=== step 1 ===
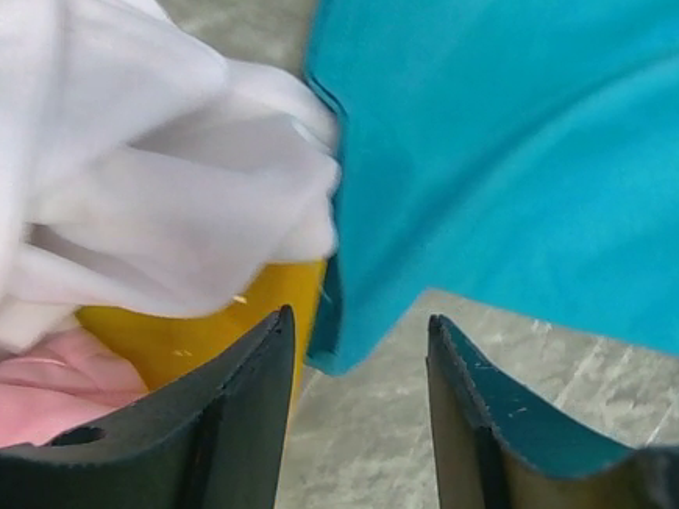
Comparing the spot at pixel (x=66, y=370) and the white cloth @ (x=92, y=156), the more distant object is the spot at pixel (x=66, y=370).
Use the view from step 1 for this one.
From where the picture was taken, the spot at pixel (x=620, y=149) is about 30.9 cm away.
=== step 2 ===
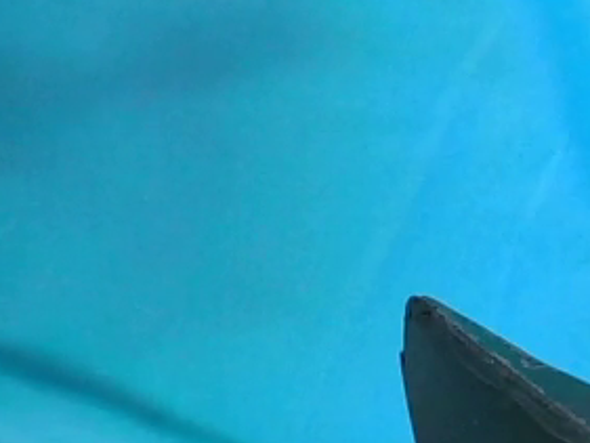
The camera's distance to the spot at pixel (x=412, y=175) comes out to 28.3 cm.
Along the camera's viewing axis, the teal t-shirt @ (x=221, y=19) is 22.6 cm out.
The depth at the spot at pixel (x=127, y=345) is 25.2 cm.
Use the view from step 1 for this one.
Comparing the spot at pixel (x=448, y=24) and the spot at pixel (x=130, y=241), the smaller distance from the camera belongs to the spot at pixel (x=130, y=241).
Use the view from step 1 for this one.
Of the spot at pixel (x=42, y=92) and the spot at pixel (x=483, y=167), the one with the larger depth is the spot at pixel (x=483, y=167).
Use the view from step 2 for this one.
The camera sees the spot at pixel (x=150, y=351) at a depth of 25.7 cm.
